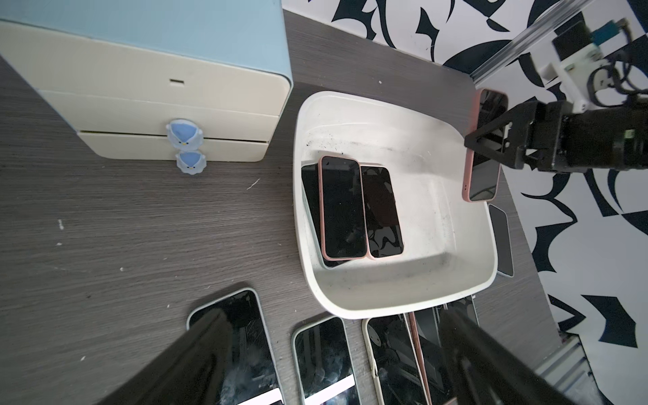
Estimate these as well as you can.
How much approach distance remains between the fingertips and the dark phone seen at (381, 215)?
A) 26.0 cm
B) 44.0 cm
A
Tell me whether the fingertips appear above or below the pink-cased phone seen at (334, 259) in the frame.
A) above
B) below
B
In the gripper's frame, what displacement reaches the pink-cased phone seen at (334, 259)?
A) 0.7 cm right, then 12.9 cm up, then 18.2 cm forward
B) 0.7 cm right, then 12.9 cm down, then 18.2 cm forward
B
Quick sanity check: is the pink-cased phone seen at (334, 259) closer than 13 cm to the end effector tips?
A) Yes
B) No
B
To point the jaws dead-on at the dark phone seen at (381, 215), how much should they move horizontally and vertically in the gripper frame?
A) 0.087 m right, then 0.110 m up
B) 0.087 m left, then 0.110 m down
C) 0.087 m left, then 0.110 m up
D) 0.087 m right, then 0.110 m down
D
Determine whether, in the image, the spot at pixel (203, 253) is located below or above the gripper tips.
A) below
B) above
B
